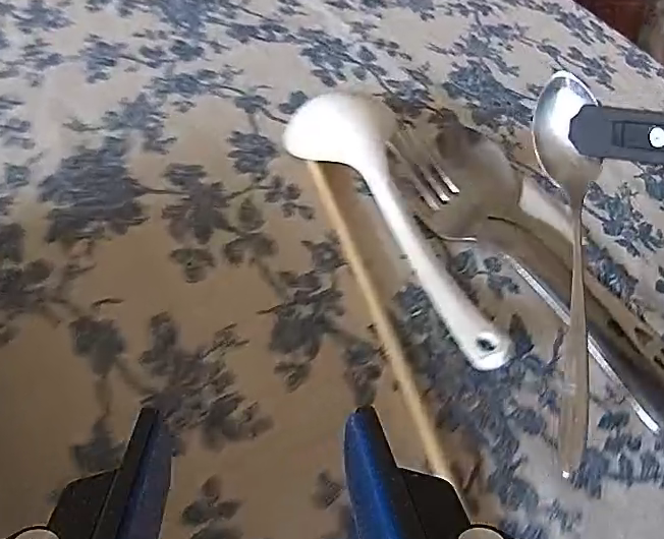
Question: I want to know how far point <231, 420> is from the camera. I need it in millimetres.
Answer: 205mm

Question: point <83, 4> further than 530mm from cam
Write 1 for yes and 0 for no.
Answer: 0

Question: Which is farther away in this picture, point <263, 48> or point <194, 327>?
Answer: point <263, 48>

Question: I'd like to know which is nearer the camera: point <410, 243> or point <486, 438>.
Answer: point <486, 438>

